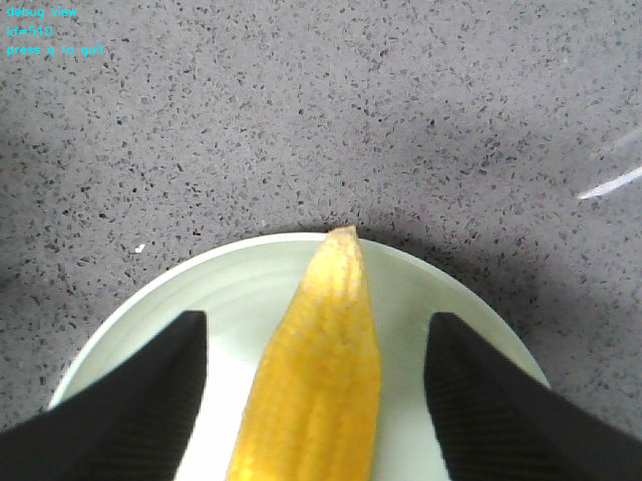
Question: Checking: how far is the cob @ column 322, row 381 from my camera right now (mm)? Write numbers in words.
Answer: One hundred forty-three millimetres

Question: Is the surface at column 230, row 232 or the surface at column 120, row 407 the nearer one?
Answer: The surface at column 120, row 407

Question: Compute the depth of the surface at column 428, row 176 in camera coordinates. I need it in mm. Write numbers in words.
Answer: Two hundred twenty-one millimetres

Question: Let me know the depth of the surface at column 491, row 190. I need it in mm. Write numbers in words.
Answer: Two hundred twenty-one millimetres

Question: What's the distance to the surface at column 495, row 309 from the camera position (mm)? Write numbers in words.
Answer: Two hundred twelve millimetres

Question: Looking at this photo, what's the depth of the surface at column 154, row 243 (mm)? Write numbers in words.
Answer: Two hundred fourteen millimetres

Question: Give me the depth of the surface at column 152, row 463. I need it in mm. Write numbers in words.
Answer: Eighty-four millimetres

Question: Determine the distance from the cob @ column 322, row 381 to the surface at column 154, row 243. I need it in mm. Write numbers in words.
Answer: One hundred eight millimetres

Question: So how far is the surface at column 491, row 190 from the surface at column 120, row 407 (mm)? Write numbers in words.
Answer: One hundred eighty-five millimetres

